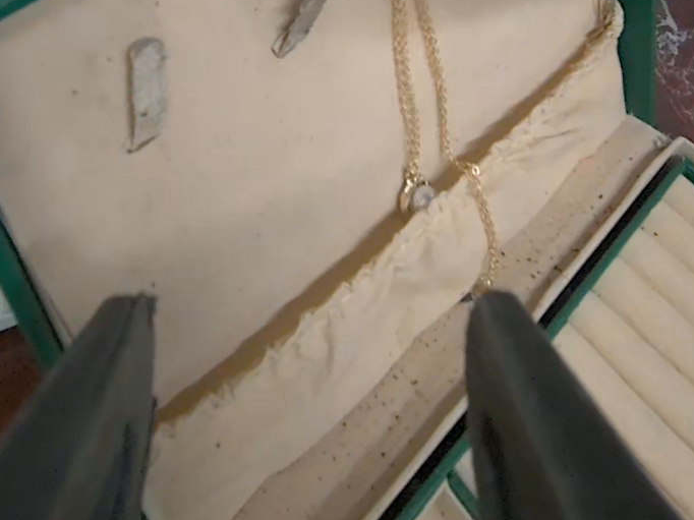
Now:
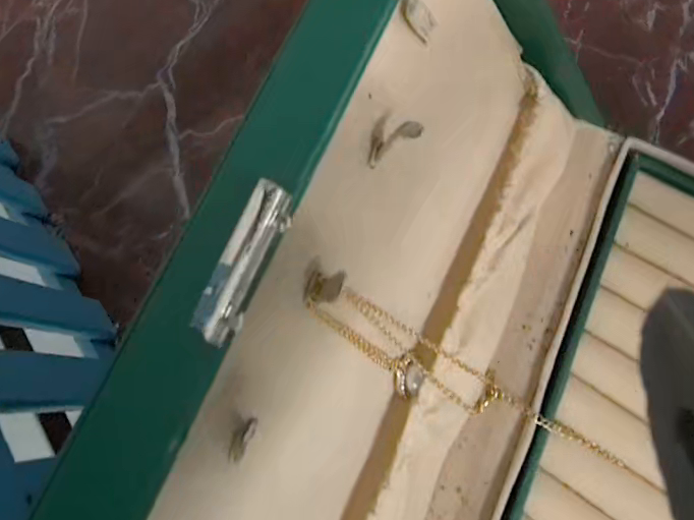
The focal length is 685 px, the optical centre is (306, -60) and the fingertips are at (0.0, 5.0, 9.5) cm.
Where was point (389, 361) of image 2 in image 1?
[409, 152]
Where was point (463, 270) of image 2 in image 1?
[504, 128]
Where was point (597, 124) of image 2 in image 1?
[647, 122]
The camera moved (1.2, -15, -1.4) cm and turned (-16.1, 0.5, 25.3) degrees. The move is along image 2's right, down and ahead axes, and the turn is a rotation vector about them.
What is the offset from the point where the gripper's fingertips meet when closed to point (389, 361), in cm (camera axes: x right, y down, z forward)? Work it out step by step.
Match in image 1: (409, 152)
Lens distortion: small
Without the rotation = (409, 152) rotated by (16.1, -0.5, -25.3) degrees = (436, -101)
Parallax in y = -101 − 361 = -462 px
Pixels from centre = -101 − (-60) = -41 px
Depth = (focal length × move down − pixels from centre × move ahead) ÷ parallax = (685 × (-15) − (-41) × (-1.4)) ÷ (-462) = (-10275 − 57.4) ÷ (-462) = -10332.4 ÷ (-462) = 22.4 cm
Right of the camera ≈ 2.7 cm
Down from the camera ≈ 12.9 cm
From the fingertips = (right, down, depth) − fingertips = (2.7, 12.9, 22.4) − (0.0, 5.0, 9.5) = (2.7, 7.9, 12.9) cm
Would the fingertips close on that exact spot? no
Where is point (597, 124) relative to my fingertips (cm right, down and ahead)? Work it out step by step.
Match in image 1: (647, 122)
Lens distortion: small
Without the rotation = (647, 122) rotated by (16.1, -0.5, -25.3) degrees = (641, -228)
Parallax in y = -228 − 124 = -352 px
Pixels from centre = -228 − (-60) = -168 px
Depth = (focal length × move down − pixels from centre × move ahead) ÷ parallax = (685 × (-15) − (-168) × (-1.4)) ÷ (-352) = (-10275 − 235.2) ÷ (-352) = -10510.2 ÷ (-352) = 29.9 cm
Right of the camera ≈ 12.7 cm
Down from the camera ≈ 7.5 cm
From the fingertips = (right, down, depth) − fingertips = (12.7, 7.5, 29.9) − (0.0, 5.0, 9.5) = (12.7, 2.5, 20.4) cm
Would the fingertips close on that exact spot? no
